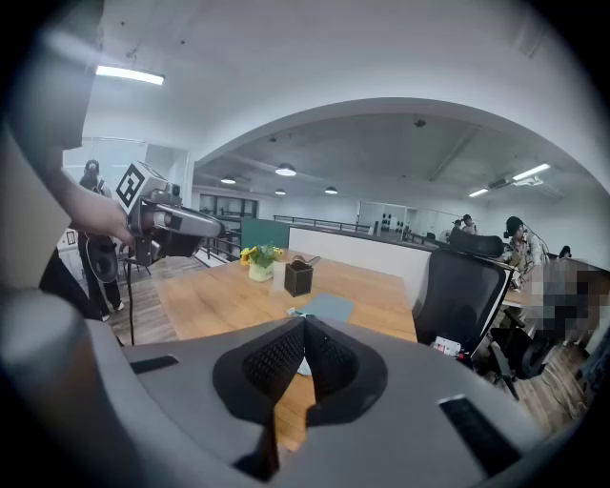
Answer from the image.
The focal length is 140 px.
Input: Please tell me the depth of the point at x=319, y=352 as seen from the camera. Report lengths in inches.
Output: around 3.3 inches
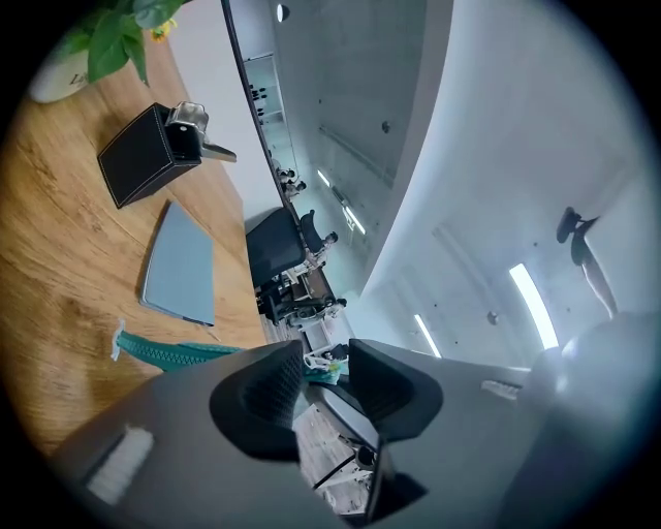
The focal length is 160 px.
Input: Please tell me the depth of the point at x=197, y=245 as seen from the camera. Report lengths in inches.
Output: around 11.1 inches
